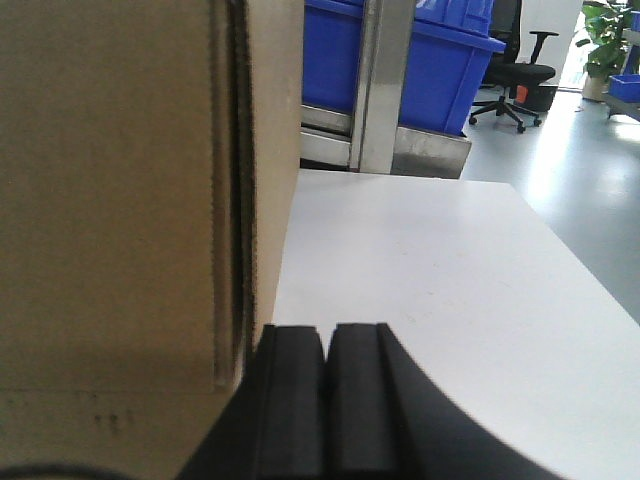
Guess how far the table at (x=440, y=271) is from the lens. (Unit: cm) 50.8 cm
box visible? (yes/no) yes
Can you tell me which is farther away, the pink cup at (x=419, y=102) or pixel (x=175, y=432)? not in this picture
Pick the farther one: pixel (x=454, y=274) or pixel (x=570, y=400). pixel (x=454, y=274)
What distance separates pixel (x=136, y=24) from the camera, in cm? 11.8 cm
